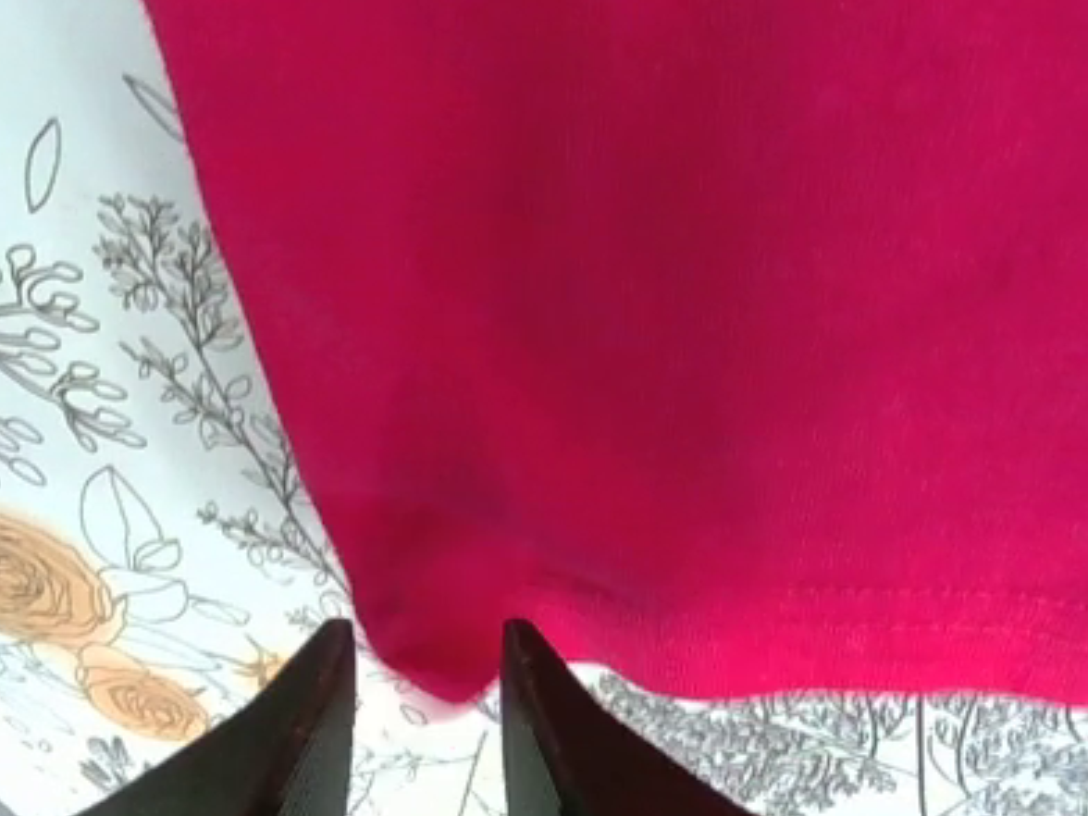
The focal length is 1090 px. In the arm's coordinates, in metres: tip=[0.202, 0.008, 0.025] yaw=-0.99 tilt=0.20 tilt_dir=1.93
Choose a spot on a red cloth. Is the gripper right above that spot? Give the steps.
Red cloth: pixel (770, 231)
Going straight down, the gripper lands at: (444, 551)
Offset right in the picture ≈ 0.033 m
Offset up in the picture ≈ 0.060 m
Picture right, in the arm's axes = (cos(yaw), sin(yaw)) = (cos(-0.99), sin(-0.99)) = (0.549, -0.836)
Picture up, in the arm's axes = (-sin(yaw), cos(yaw)) = (0.836, 0.549)
Move = offset right × picture right + offset up × picture up = 0.033 × (0.549, -0.836) + 0.060 × (0.836, 0.549) = (0.068, 0.005) m
New position = tip + move = (0.202, 0.008) + (0.068, 0.005) = (0.270, 0.013) m
Distance to move = √(0.068² + 0.005²) = 0.068 m
Lined up (within 0.02 m)? 0.068 ≥ 0.02, so no
